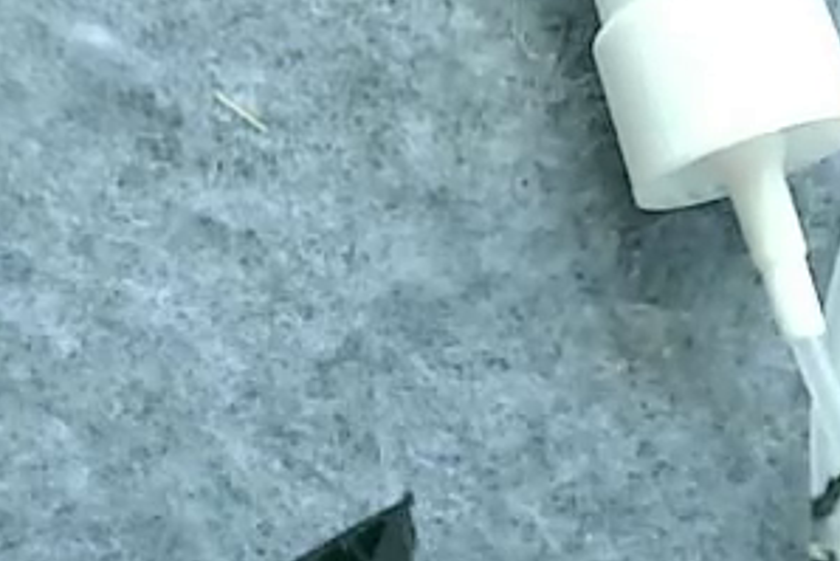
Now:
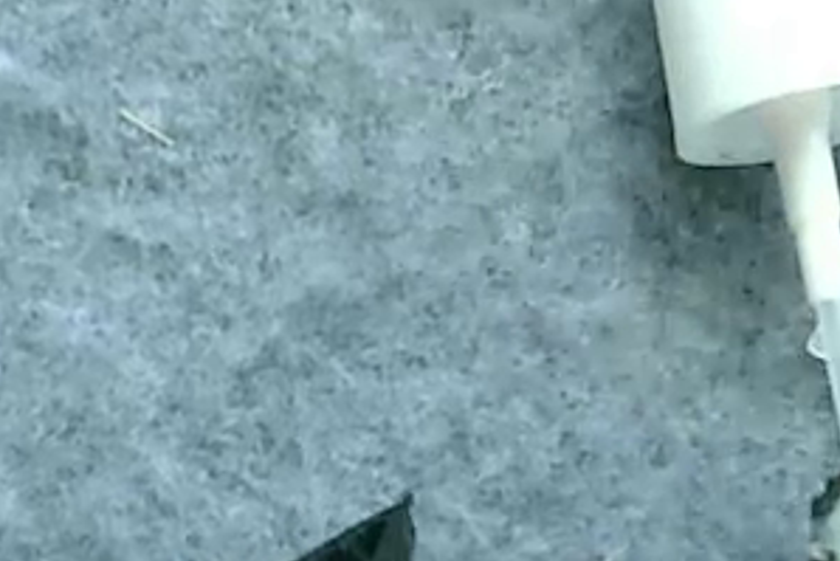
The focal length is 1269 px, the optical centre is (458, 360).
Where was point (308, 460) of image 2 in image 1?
[385, 455]
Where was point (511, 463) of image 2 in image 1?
[587, 470]
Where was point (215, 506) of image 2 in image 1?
[288, 495]
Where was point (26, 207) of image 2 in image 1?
[115, 184]
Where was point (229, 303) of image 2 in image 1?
[314, 292]
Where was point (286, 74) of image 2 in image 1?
[383, 67]
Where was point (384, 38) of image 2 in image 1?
[485, 36]
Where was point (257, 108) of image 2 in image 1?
[353, 99]
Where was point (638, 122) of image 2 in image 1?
hidden
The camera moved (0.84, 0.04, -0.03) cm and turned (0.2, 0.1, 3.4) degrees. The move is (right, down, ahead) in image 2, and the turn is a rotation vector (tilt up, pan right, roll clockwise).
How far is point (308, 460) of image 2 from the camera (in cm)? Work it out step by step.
In image 1: (385, 455)
Lens distortion: small
Without the rotation = (385, 455) rotated by (-0.2, -0.1, -3.4) degrees = (389, 464)
Disparity in x = 389 - 308 = 81 px
Pixels from centre = 389 - 458 = -69 px
Depth = (focal length * move right - pixels from centre * move ahead) / disparity = (1269 * 0.84 - (-69) * (-0.03)) / 81 = (1065.96 - 2.07) / 81 = 1063.89 / 81 = 13.1 cm
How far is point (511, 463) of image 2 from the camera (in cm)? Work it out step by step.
In image 1: (587, 470)
Lens distortion: small
Without the rotation = (587, 470) rotated by (-0.2, -0.1, -3.4) degrees = (591, 467)
Disparity in x = 591 - 511 = 80 px
Pixels from centre = 591 - 458 = 133 px
Depth = (focal length * move right - pixels from centre * move ahead) / disparity = (1269 * 0.84 - 133 * (-0.03)) / 80 = (1065.96 - (-3.99)) / 80 = 1069.95 / 80 = 13.4 cm
